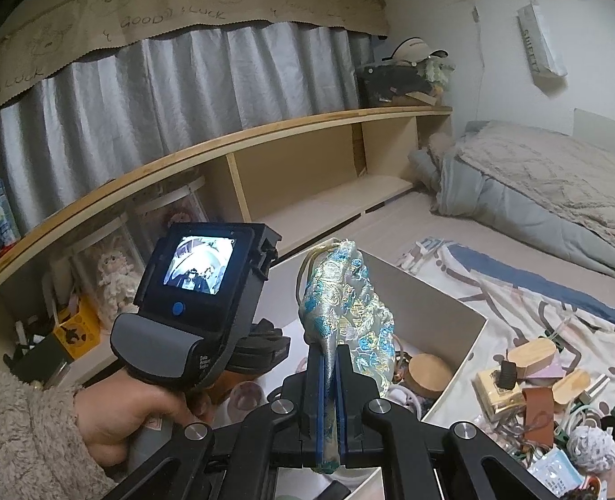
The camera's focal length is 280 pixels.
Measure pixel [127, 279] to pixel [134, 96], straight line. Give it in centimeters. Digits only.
50.6
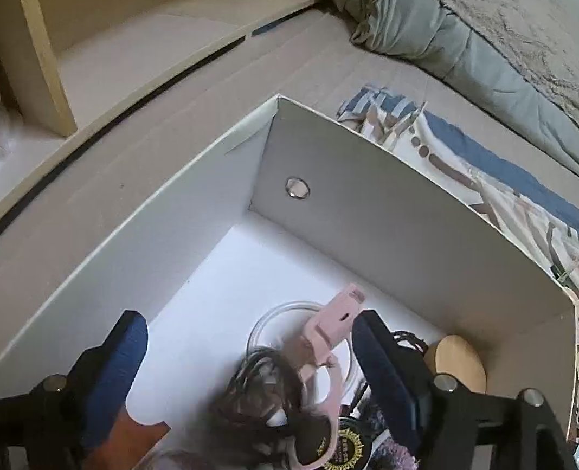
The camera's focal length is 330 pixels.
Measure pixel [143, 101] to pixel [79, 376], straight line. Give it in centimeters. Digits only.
39.3
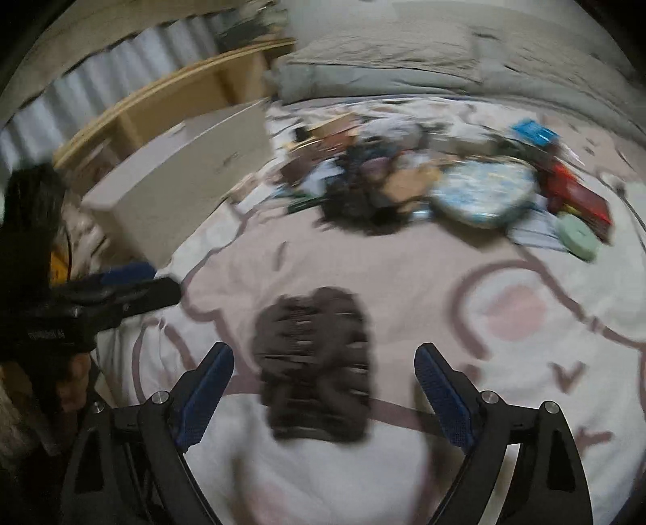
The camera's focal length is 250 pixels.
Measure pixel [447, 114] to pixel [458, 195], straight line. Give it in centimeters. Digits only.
31.7
